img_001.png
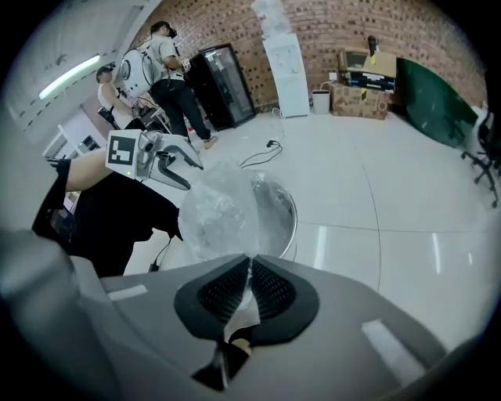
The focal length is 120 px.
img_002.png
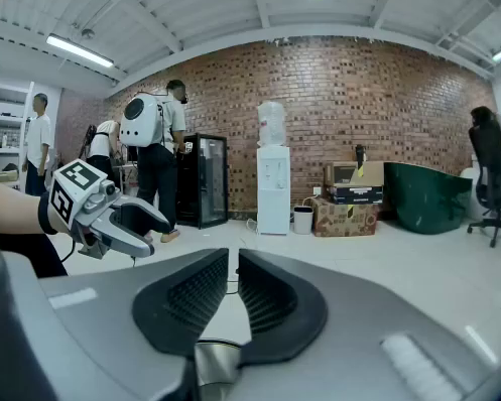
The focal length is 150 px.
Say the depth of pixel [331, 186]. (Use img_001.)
21.4 inches or so.

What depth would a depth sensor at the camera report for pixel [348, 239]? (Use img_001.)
15.0 inches from the camera.

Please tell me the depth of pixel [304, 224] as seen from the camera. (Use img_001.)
Estimated at 19.1 inches.

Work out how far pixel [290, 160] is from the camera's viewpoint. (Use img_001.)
I'd estimate 29.6 inches.

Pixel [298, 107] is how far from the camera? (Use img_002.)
62.5 inches or so.

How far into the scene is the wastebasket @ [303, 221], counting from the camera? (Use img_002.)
That's 59.1 inches.

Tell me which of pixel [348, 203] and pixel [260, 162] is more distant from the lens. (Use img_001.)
Pixel [260, 162], by depth.

